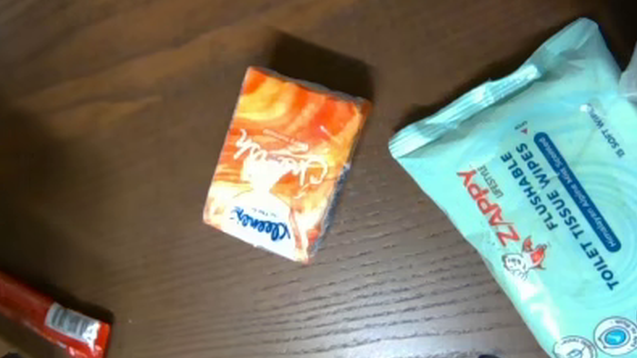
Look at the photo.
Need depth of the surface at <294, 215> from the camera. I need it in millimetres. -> I'd say 223 mm.
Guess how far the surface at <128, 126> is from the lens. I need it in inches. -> Maybe 10.7 in.
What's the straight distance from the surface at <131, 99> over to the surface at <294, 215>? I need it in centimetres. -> I get 11.6 cm.
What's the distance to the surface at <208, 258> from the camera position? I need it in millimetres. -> Depth: 269 mm.
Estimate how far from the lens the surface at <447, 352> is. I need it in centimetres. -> Roughly 24.3 cm.
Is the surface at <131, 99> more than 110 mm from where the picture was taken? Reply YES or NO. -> YES
